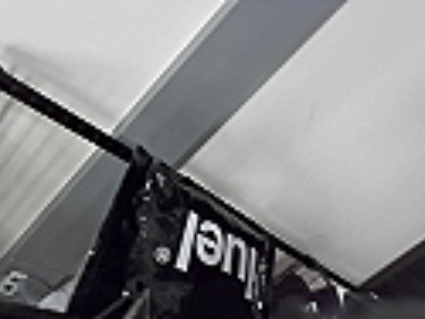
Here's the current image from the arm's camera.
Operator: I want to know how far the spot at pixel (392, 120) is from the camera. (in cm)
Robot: ~63.2 centimetres
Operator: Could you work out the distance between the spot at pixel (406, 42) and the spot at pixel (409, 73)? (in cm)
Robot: ~7.4 centimetres
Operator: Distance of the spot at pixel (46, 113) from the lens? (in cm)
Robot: ~37.4 centimetres
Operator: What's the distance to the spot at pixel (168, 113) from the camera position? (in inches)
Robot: ~17.7 inches
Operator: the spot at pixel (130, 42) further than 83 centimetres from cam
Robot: no
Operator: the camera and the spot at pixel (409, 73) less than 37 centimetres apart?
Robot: no
